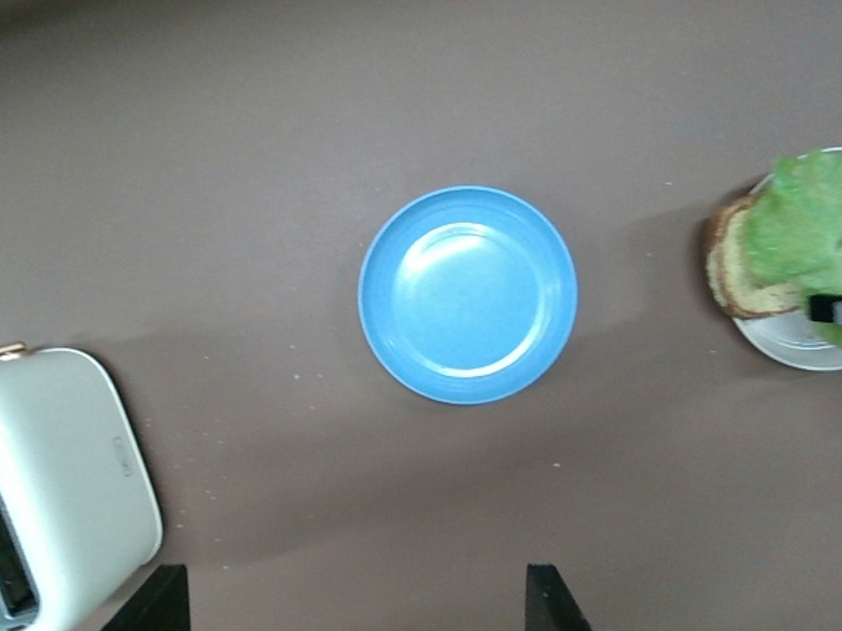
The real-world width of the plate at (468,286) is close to 19.8 centimeters.
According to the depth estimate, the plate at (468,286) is 53.4 centimeters from the camera.
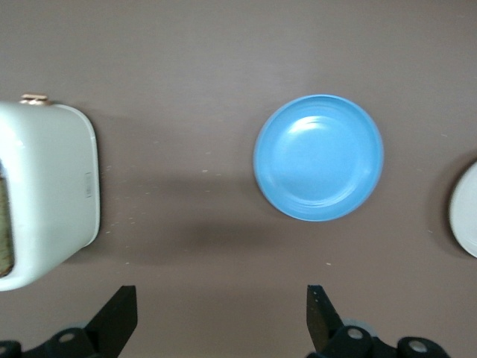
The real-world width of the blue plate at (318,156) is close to 20.1 centimeters.
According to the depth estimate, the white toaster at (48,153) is 34.2 centimeters from the camera.
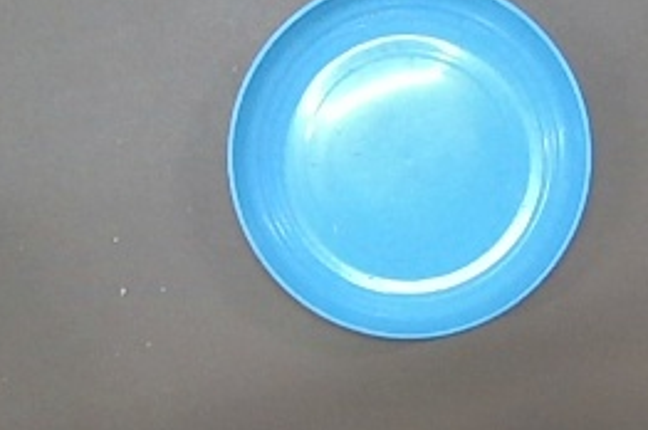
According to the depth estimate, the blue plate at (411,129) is 53.4 centimeters from the camera.
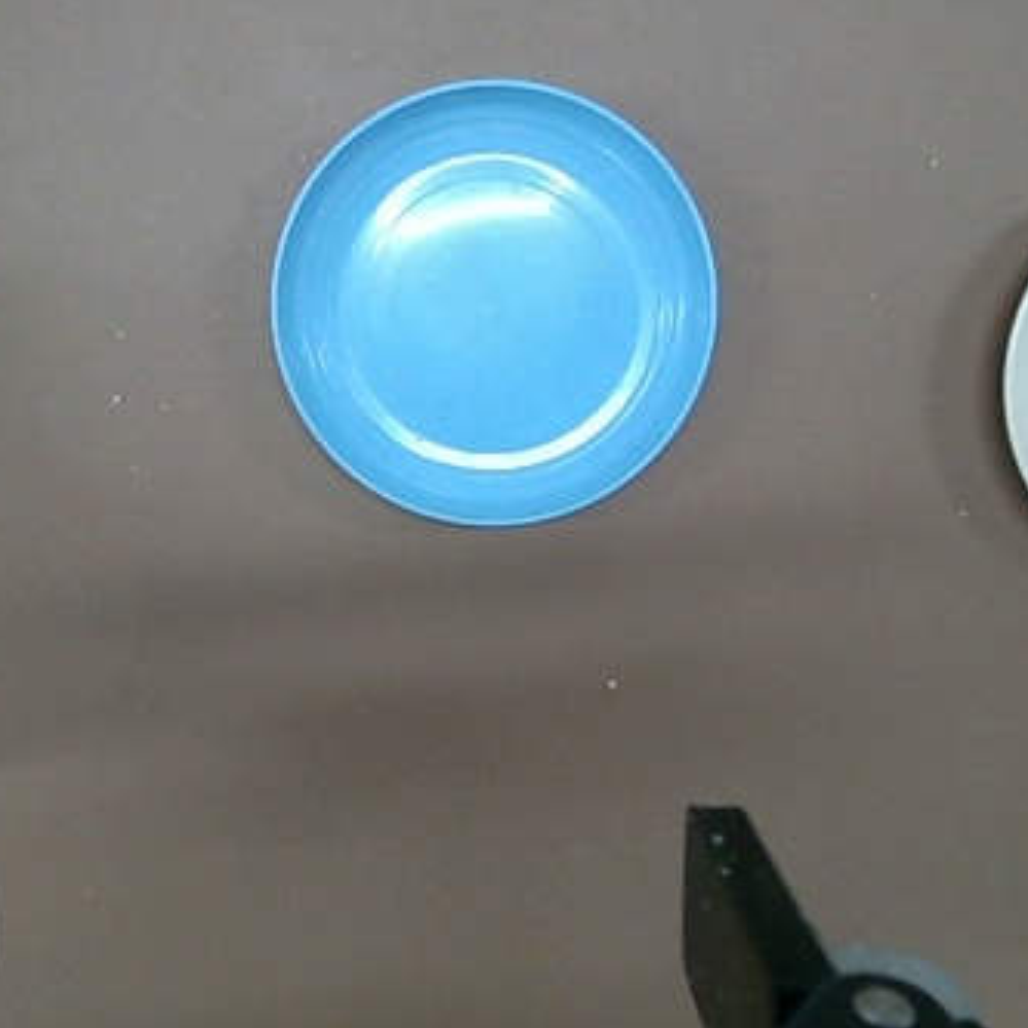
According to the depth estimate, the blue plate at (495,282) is 54.6 centimeters from the camera.
